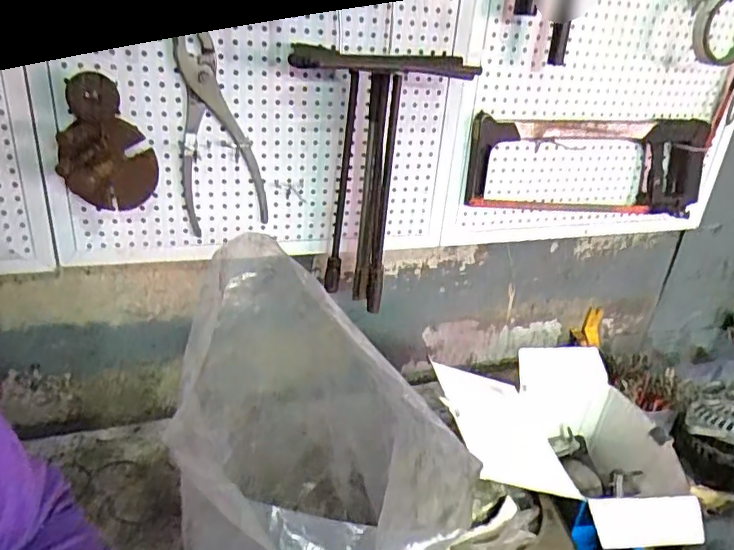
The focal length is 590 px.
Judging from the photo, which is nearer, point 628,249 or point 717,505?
point 717,505

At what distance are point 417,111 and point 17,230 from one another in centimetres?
49.9

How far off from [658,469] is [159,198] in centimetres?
66.5

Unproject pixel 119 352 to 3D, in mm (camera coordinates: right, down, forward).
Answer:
(-350, 110, 834)

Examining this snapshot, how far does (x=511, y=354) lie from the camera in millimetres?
1063

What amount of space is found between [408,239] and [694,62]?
1.578 ft

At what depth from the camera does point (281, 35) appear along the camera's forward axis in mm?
655

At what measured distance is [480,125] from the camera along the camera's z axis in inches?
30.10

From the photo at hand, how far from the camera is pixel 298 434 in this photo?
66.1 cm

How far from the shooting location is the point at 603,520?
570 millimetres

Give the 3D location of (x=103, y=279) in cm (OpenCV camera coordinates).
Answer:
(-34.5, 0.6, 77.2)

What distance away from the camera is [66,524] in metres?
0.350

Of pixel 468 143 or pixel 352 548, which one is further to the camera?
pixel 468 143

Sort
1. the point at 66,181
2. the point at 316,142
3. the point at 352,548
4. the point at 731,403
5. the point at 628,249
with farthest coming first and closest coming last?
the point at 628,249, the point at 731,403, the point at 316,142, the point at 66,181, the point at 352,548

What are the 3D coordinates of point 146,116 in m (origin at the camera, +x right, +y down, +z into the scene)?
(-0.250, -0.180, 0.668)

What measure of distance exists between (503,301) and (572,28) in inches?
17.42

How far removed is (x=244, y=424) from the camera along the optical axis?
1.961 ft

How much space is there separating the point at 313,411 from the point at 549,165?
500mm

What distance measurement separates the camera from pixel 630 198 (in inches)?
36.80

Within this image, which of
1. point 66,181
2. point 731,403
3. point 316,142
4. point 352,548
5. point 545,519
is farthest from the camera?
point 731,403

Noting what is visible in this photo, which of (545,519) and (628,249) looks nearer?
(545,519)

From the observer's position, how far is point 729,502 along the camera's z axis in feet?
2.089

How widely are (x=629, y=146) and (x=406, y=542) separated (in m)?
0.761
